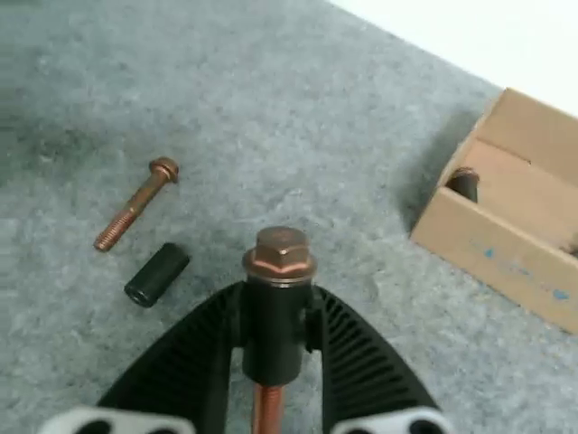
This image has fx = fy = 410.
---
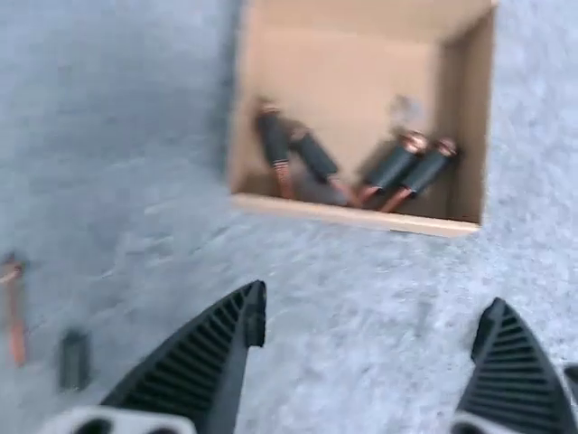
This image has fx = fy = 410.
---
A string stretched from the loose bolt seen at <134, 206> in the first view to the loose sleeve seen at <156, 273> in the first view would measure 54 mm.
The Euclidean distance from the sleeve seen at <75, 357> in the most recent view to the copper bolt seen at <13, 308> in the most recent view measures 57 mm.
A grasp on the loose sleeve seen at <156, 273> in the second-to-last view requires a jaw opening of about 18 mm.
